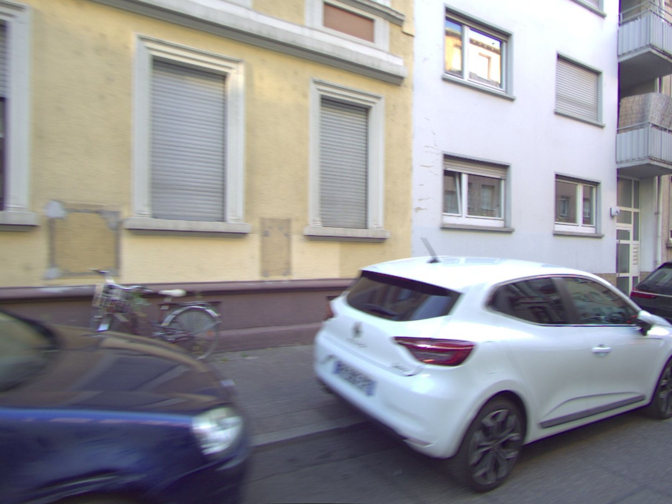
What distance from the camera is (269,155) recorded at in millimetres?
5998

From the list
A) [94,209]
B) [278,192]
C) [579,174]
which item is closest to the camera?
[94,209]

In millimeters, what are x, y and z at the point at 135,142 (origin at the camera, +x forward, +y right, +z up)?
(5004, -2471, 1298)

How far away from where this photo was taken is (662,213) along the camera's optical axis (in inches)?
504

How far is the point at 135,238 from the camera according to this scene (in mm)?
5077

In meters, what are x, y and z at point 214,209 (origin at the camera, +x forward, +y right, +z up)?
(5.76, -1.71, 0.57)

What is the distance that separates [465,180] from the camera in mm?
8811

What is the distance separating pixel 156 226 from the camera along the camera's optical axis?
5072 mm

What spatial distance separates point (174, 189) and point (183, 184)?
0.14 metres

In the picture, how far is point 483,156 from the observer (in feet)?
28.1

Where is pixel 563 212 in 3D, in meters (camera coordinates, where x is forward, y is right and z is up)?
(12.19, 6.50, 1.10)

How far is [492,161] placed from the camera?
8.77m

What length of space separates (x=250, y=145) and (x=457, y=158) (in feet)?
14.4

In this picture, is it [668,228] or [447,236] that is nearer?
[447,236]

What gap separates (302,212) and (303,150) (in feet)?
2.98

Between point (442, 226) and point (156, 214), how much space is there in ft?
16.6

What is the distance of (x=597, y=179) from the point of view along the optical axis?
10904 millimetres

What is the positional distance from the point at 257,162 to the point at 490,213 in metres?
5.65

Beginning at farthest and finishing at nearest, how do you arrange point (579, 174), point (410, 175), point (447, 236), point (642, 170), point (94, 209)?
point (642, 170)
point (579, 174)
point (447, 236)
point (410, 175)
point (94, 209)

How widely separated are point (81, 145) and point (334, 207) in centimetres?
366

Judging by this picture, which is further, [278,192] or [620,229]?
[620,229]

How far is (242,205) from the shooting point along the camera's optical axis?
19.0ft

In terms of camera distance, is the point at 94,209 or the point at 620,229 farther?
the point at 620,229
